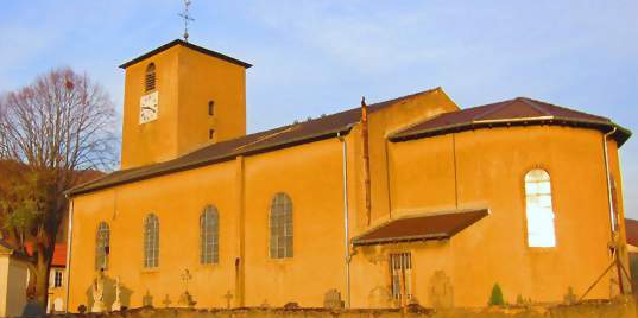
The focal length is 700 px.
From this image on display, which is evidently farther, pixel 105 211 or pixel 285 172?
pixel 105 211

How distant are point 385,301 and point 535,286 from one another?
455 centimetres

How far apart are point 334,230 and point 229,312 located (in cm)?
515

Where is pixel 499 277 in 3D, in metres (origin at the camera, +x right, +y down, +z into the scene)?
(5.49, 3.59, 21.23)

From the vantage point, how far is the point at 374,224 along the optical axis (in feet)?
77.5

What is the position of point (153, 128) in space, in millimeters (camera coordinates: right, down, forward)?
(-8867, -1627, 37294)

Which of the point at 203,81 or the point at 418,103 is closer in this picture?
the point at 418,103

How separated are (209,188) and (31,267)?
1761 cm

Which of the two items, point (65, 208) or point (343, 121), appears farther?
point (65, 208)

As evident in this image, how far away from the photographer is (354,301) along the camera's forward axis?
892 inches

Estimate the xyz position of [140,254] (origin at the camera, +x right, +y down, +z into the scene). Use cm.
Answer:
(-805, 432, 3133)

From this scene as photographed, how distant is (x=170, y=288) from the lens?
29.3 m

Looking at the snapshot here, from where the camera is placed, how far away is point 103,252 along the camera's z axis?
3370cm

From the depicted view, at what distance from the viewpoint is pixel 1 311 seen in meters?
32.6

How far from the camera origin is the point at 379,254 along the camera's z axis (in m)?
22.2

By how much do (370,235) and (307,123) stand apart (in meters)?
9.00

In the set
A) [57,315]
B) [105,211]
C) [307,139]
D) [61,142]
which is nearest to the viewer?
[57,315]

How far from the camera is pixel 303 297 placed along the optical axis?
2415 centimetres

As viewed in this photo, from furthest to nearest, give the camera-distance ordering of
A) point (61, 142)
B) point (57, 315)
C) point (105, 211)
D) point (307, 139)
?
point (61, 142) > point (105, 211) > point (307, 139) > point (57, 315)

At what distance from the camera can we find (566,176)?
22144 mm

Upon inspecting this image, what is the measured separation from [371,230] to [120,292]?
559 inches

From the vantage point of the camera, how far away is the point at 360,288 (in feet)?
74.1

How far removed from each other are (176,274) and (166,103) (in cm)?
1110
